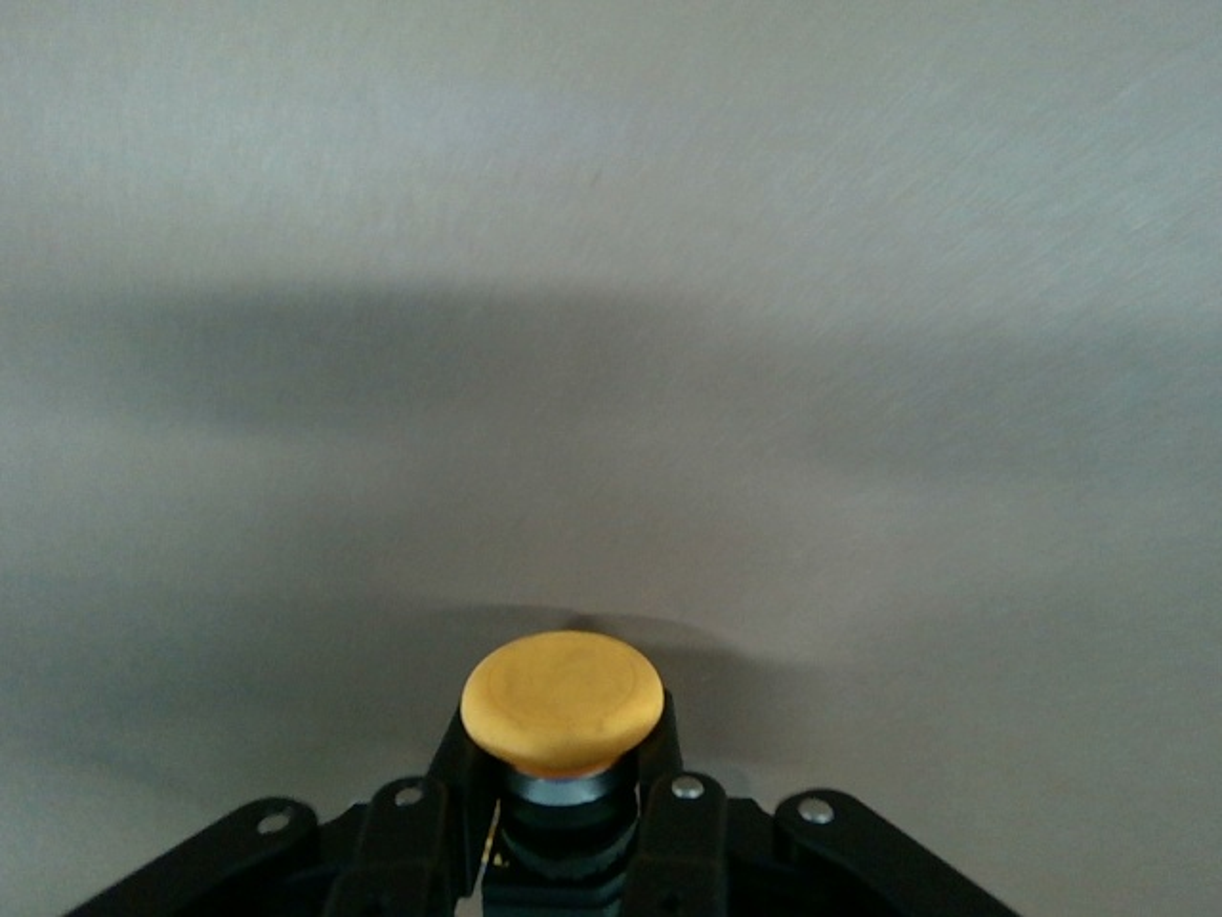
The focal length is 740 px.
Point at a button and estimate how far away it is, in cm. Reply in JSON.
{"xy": [564, 703], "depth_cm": 14.3}
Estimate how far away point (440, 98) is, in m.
0.152
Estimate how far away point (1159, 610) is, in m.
0.154
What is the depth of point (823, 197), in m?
0.146
